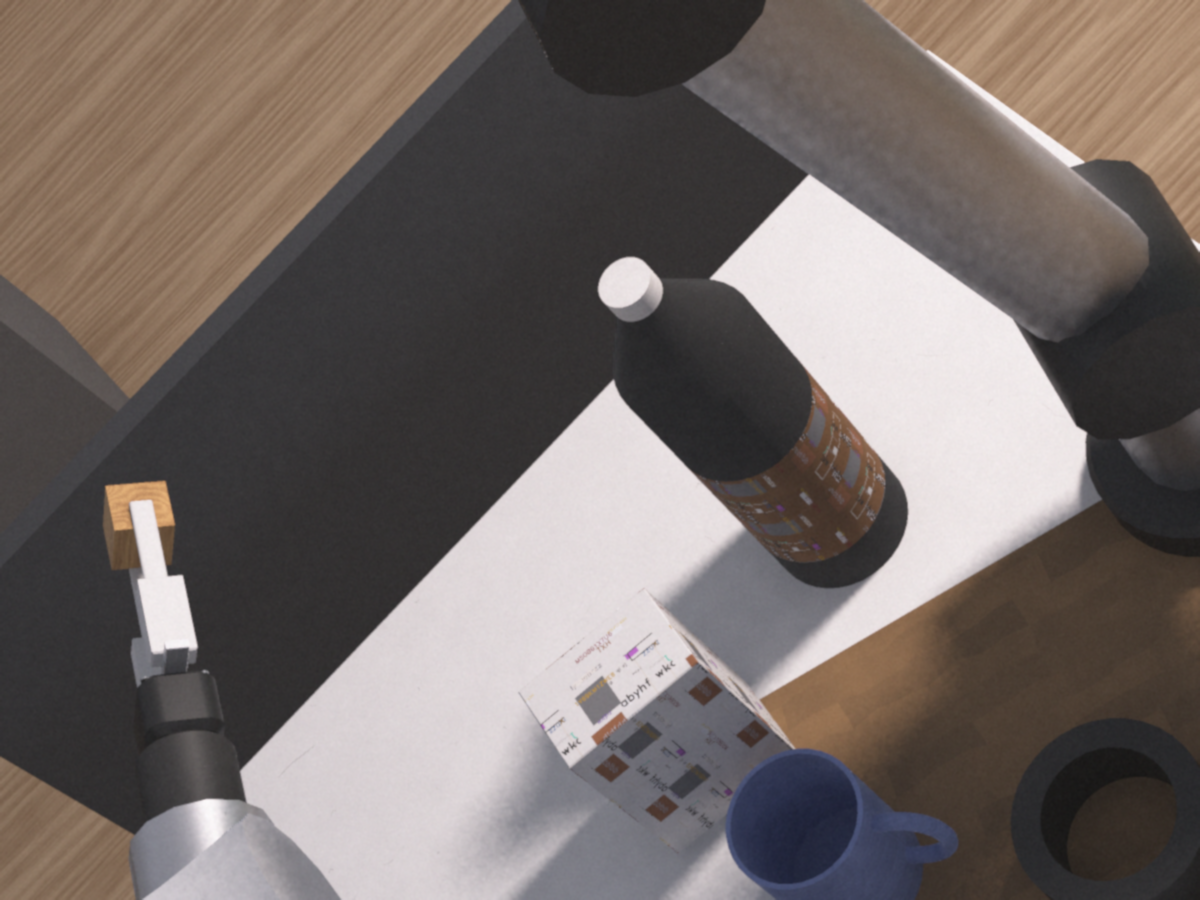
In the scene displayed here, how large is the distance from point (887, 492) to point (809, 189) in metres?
0.258

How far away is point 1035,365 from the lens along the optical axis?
1.826 meters

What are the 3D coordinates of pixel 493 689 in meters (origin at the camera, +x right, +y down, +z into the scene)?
(-0.067, 0.150, 1.897)

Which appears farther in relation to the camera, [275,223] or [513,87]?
[275,223]

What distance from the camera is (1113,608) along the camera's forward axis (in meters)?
1.733

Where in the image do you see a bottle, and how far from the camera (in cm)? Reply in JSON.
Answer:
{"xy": [752, 425], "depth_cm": 165.4}

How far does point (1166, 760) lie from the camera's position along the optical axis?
64.05 inches

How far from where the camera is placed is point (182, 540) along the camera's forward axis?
1.982m

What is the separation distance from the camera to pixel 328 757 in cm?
193.0

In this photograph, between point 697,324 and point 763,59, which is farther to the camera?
point 697,324

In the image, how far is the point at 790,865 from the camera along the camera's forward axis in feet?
5.717

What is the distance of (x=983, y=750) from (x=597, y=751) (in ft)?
0.750

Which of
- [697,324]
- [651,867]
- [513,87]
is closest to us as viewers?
[697,324]

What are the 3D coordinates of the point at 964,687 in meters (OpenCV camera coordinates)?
(0.212, 0.138, 1.753)

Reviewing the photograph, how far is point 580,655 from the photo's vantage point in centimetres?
169.8

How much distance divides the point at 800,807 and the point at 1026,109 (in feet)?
3.937

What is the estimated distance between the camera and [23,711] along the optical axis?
78.06 inches

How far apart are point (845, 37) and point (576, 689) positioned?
0.497 metres
